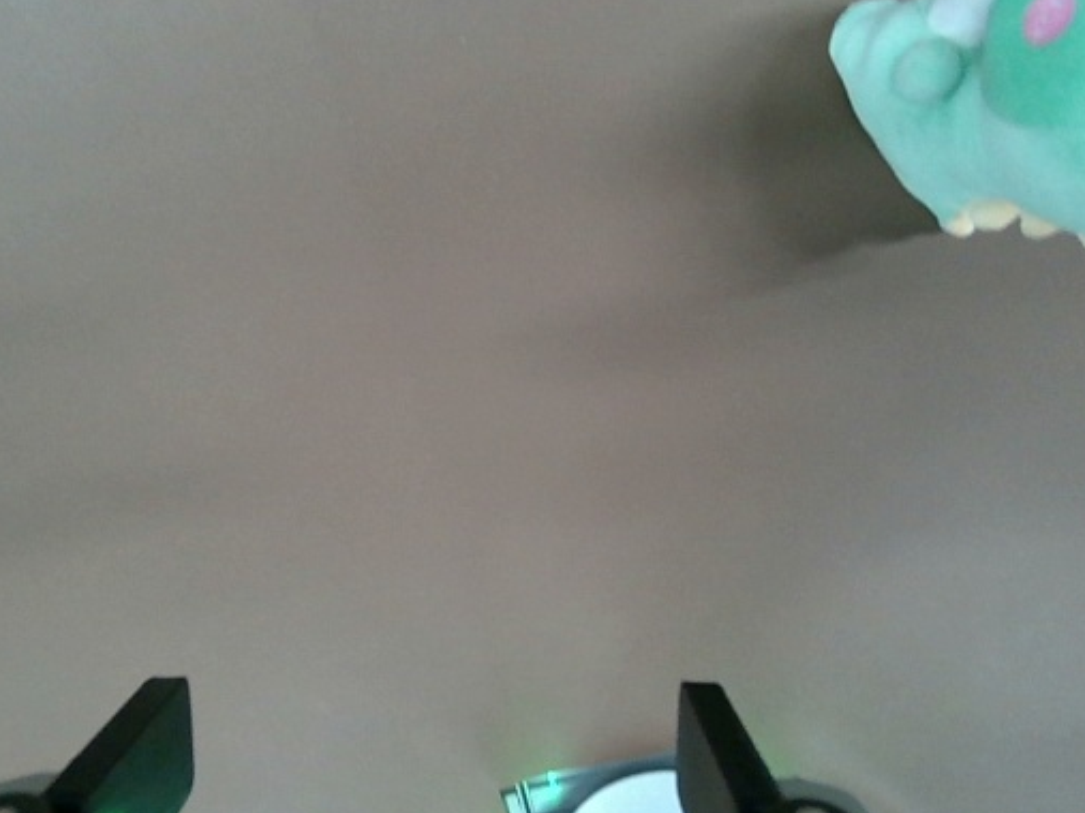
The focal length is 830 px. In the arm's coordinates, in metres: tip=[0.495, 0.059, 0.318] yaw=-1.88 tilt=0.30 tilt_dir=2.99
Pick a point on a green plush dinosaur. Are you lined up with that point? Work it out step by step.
Green plush dinosaur: pixel (1028, 78)
Spot straight below the gripper: (441, 274)
Error right in the image ≈ 0.215 m
Error up in the image ≈ 0.106 m
Image right, in the arm's axes = (cos(yaw), sin(yaw)) = (cos(-1.88), sin(-1.88)) = (-0.304, -0.953)
Image up, in the arm's axes = (-sin(yaw), cos(yaw)) = (0.953, -0.304)
Move = error right × image right + error up × image up = 0.215 × (-0.304, -0.953) + 0.106 × (0.953, -0.304) = (0.036, -0.237) m
Target = tip + move = (0.495, 0.059) + (0.036, -0.237) = (0.531, -0.178) m
Distance to move = √(0.036² + (-0.237)²) = 0.240 m
Lined up (within 0.02 m)? 0.240 ≥ 0.02, so no
